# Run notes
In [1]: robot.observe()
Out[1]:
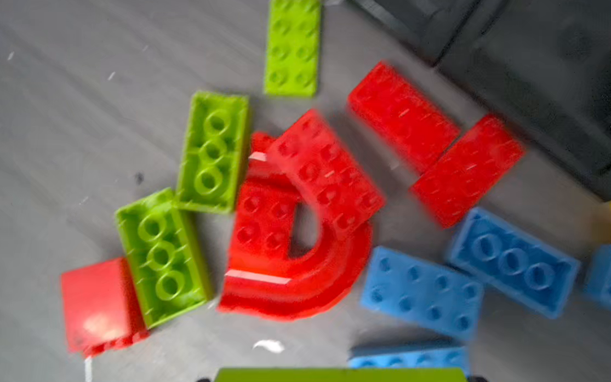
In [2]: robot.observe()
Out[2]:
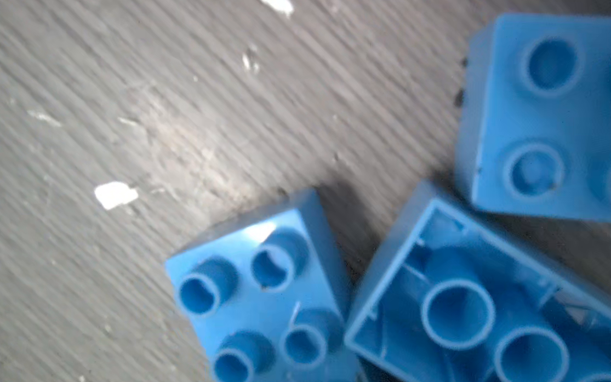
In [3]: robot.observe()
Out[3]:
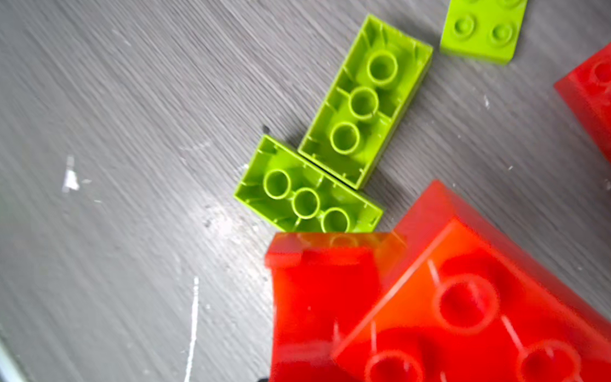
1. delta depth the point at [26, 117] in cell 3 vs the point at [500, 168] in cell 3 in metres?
0.086
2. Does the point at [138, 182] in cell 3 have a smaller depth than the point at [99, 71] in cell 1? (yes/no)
yes
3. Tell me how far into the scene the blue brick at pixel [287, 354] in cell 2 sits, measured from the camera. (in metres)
0.073
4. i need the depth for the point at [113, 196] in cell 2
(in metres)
0.102
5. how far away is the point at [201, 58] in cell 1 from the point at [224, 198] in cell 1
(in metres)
0.095
